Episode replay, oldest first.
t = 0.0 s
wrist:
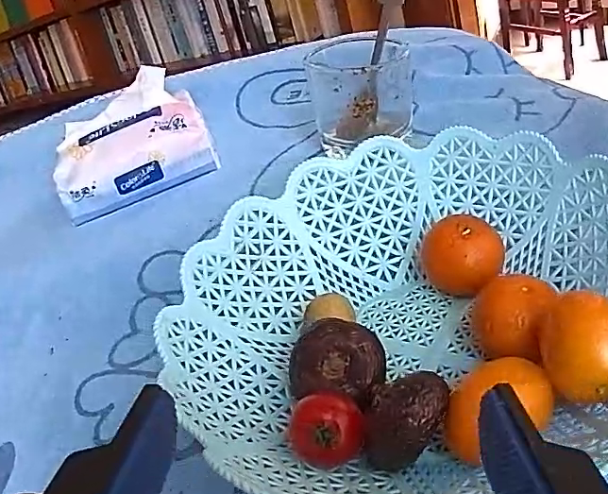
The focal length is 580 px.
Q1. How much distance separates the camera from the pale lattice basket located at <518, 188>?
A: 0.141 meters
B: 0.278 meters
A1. B: 0.278 meters

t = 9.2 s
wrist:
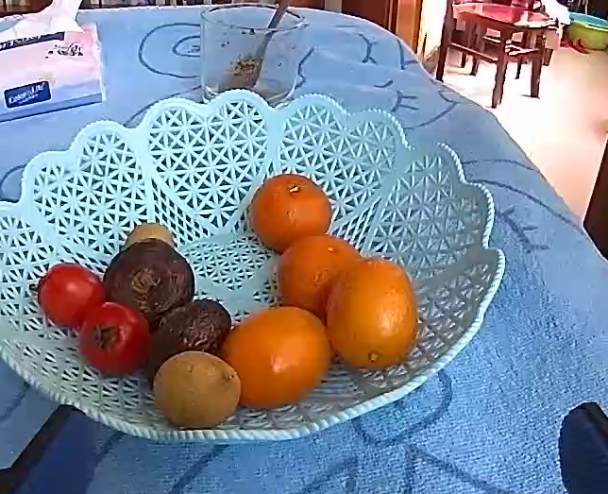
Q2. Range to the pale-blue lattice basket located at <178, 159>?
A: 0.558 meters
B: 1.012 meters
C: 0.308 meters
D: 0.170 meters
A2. C: 0.308 meters

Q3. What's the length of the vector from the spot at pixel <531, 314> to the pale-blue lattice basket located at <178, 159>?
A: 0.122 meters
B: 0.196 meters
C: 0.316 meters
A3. B: 0.196 meters

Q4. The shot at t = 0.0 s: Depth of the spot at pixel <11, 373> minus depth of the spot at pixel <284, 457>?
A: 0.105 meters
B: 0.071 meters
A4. A: 0.105 meters

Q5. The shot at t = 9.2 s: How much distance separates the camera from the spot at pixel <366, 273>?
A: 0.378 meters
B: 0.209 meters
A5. B: 0.209 meters

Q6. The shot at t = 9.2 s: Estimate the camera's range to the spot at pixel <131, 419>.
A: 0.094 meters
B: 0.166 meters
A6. B: 0.166 meters

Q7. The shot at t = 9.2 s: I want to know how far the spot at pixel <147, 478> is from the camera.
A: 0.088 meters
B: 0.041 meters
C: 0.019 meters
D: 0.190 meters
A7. D: 0.190 meters

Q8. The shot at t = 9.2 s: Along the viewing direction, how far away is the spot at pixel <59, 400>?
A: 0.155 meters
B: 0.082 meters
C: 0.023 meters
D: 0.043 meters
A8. A: 0.155 meters

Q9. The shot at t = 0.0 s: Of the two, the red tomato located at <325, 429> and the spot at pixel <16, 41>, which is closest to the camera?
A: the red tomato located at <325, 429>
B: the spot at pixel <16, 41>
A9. A: the red tomato located at <325, 429>

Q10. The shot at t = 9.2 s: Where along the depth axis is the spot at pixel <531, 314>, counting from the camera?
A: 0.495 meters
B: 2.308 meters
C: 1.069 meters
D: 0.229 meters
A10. D: 0.229 meters

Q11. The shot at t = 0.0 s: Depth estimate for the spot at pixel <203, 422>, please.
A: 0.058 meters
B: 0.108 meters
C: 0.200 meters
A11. C: 0.200 meters

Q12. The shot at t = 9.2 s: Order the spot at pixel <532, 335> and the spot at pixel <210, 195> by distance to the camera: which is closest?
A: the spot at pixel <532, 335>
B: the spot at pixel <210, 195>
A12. A: the spot at pixel <532, 335>

